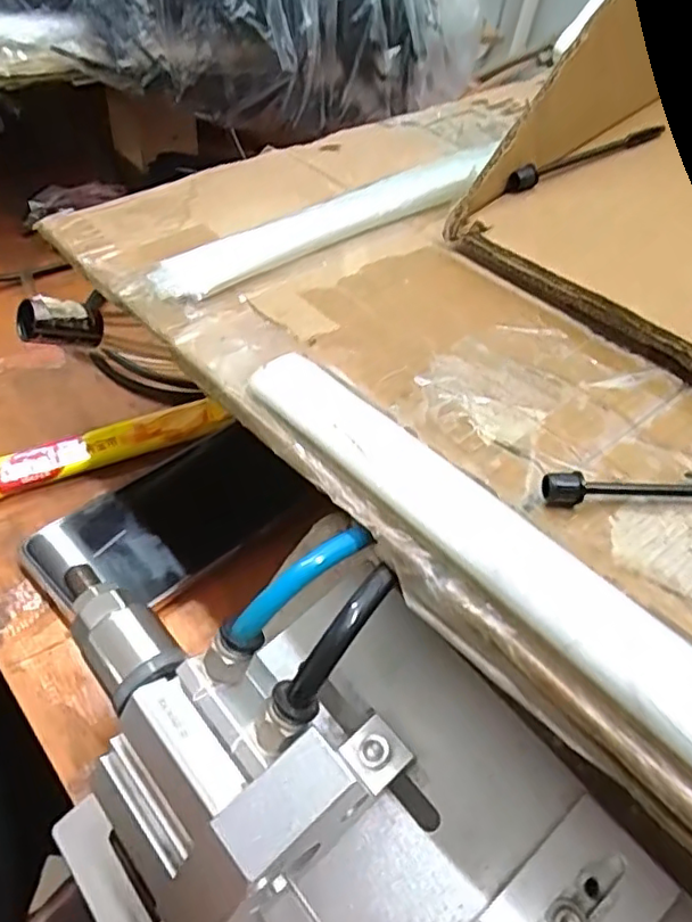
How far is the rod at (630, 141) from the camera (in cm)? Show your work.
Edge pixels: (504, 188), (663, 125)
Actual span ≈ 9.2 cm
Span in the image = √((663 - 504)² + (188 - 125)²) = 171 px
Focal length ≈ 670 px
Depth = focal length · actual span / span in the image = 670 · 9.2 / 171 = 36.0 cm
